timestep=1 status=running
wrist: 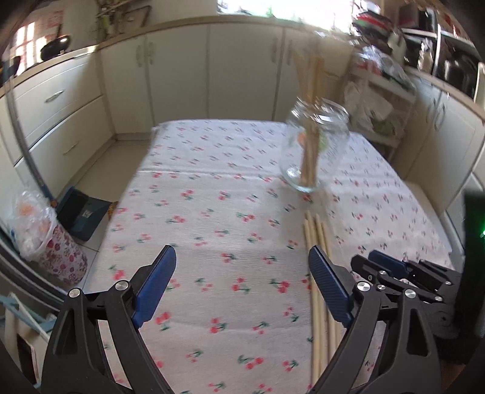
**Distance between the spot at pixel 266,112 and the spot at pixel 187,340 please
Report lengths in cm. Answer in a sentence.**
The distance from the spot at pixel 266,112 to the spot at pixel 187,340 is 105.0 centimeters.

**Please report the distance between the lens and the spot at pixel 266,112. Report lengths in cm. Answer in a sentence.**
The spot at pixel 266,112 has a depth from the camera of 96.1 centimeters.

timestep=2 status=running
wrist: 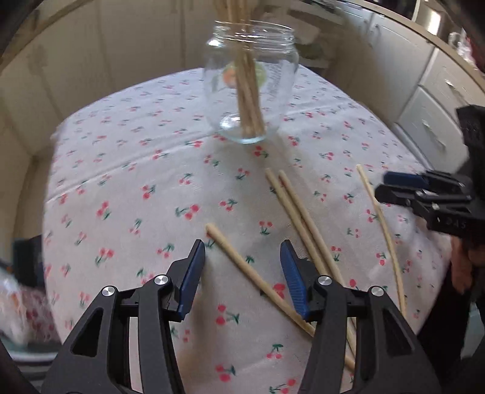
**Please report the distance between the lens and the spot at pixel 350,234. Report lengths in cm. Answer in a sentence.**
The distance between the lens and the spot at pixel 350,234 is 14.2 centimeters.

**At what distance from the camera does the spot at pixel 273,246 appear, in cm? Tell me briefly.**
The spot at pixel 273,246 sits 13.4 centimeters from the camera.

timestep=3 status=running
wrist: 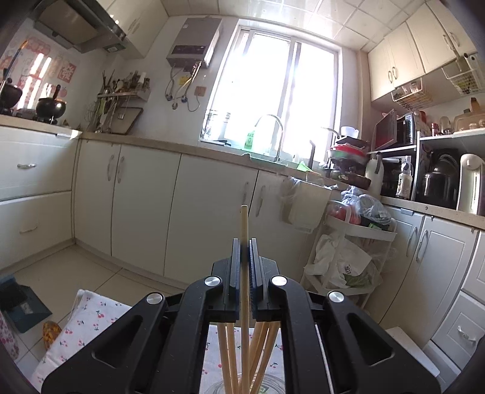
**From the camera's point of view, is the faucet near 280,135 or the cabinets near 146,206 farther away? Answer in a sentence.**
Of the pair the cabinets near 146,206 and the faucet near 280,135, the one farther out is the faucet.

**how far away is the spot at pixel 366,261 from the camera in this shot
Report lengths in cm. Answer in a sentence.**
Relative to the camera, the spot at pixel 366,261 sits at a depth of 57.2 centimeters.

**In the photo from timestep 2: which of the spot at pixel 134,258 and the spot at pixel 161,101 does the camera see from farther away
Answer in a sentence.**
Ranking the spot at pixel 134,258 and the spot at pixel 161,101 by depth, the farther comes out as the spot at pixel 161,101.

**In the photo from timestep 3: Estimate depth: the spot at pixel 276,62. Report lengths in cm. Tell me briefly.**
The spot at pixel 276,62 sits 139.3 centimeters from the camera.

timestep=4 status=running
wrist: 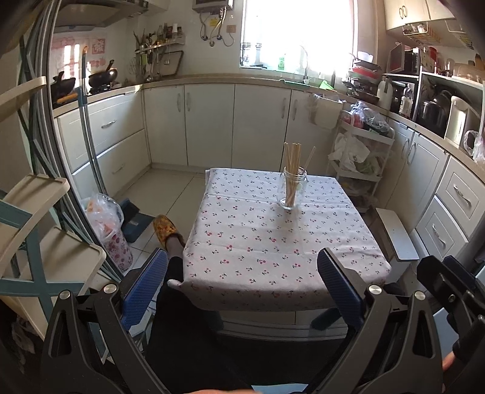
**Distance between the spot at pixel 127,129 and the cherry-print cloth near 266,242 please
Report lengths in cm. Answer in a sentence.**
The spot at pixel 127,129 and the cherry-print cloth near 266,242 sit about 128.2 centimeters from each other.

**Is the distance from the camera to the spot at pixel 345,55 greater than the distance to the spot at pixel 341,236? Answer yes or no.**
Yes.

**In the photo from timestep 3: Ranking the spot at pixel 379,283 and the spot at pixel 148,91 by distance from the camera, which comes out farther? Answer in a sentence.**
For the spot at pixel 379,283 versus the spot at pixel 148,91, the deeper object is the spot at pixel 148,91.

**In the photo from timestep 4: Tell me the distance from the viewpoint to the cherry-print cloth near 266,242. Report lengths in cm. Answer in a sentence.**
Relative to the camera, the cherry-print cloth near 266,242 sits at a depth of 44.6 centimeters.

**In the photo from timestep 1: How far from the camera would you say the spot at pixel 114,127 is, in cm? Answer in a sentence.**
The range from the camera to the spot at pixel 114,127 is 106.8 centimeters.

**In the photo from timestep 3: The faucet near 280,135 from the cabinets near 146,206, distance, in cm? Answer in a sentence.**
The real-world distance between the faucet near 280,135 and the cabinets near 146,206 is approximately 102.7 centimeters.

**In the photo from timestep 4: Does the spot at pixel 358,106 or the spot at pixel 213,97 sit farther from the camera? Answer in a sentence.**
Of the spot at pixel 358,106 and the spot at pixel 213,97, the camera is farther from the spot at pixel 213,97.

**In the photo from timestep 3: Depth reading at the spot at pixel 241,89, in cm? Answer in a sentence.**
The distance from the camera to the spot at pixel 241,89 comes out to 141.1 centimeters.

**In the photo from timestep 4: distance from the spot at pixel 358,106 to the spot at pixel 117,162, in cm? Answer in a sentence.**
distance from the spot at pixel 358,106 to the spot at pixel 117,162 is roughly 165.0 centimeters

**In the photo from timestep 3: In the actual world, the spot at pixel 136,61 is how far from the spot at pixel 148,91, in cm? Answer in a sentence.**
A straight line from the spot at pixel 136,61 to the spot at pixel 148,91 would be 47.7 centimeters long.

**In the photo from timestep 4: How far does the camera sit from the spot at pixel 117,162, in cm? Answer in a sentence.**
From the lens, the spot at pixel 117,162 is about 108.9 centimeters away.

